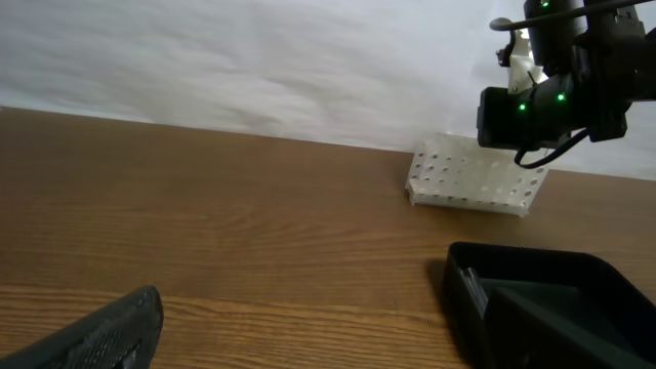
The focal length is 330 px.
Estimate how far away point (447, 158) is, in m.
0.450
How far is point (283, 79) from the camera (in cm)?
57.6
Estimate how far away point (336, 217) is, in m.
0.433
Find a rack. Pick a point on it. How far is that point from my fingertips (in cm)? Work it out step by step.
Where the fingertips would meet: at (322, 308), depth ≈ 9.7 cm
Rack: at (472, 182), depth ≈ 47.0 cm
Forward = object depth − fingertip depth = 47.0 − 9.7 = 37.3 cm
Right of the fingertips ≈ 21.3 cm
Down from the fingertips ≈ -4.0 cm
Distance = √(forward² + right² + down²) = √(37.3² + 21.3² + (-4.0)²) = 43.1 cm
